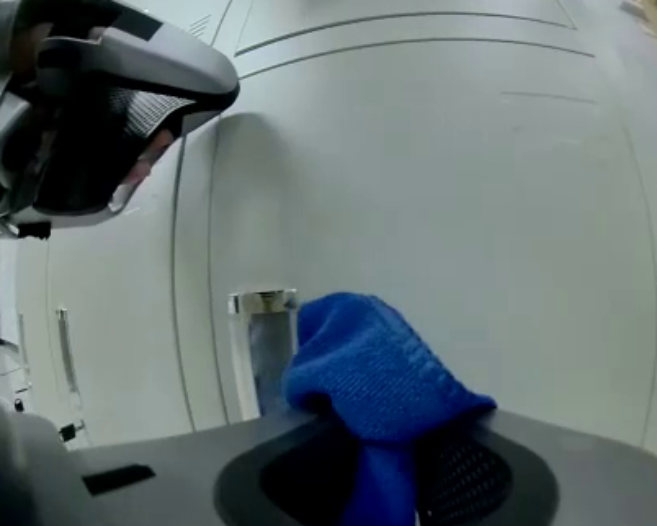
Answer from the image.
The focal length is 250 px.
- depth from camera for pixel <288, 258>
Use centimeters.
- The distance from the camera to pixel <288, 258> is 12.9 cm.
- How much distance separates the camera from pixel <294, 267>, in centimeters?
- Measured from the camera, pixel <294, 267> is 12.8 cm away.
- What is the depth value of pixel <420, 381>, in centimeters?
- Pixel <420, 381> has a depth from the camera of 7.1 cm.
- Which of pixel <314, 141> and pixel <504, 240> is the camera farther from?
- Ranking pixel <314, 141> and pixel <504, 240> by depth, the farther comes out as pixel <314, 141>.
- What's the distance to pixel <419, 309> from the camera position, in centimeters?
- Seen from the camera, pixel <419, 309> lies at a depth of 10.6 cm.
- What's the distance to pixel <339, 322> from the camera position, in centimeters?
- Pixel <339, 322> sits 9.7 cm from the camera.
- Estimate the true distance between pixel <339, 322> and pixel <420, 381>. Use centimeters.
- Between pixel <339, 322> and pixel <420, 381>, the distance is 3.9 cm.
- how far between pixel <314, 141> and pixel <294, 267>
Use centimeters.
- The direct distance between pixel <314, 141> and pixel <294, 267> works out to 6.9 cm.
